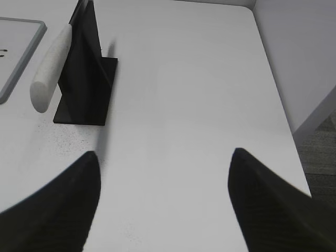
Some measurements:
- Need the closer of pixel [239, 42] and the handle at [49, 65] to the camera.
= handle at [49, 65]
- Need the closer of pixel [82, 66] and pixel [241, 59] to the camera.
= pixel [82, 66]
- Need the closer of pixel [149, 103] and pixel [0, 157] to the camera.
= pixel [0, 157]
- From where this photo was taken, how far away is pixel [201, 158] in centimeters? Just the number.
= 38.5
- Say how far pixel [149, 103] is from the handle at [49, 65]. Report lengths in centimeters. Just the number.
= 19.6
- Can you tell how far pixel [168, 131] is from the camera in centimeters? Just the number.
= 41.0
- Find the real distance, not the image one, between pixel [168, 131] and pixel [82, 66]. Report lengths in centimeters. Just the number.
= 16.0
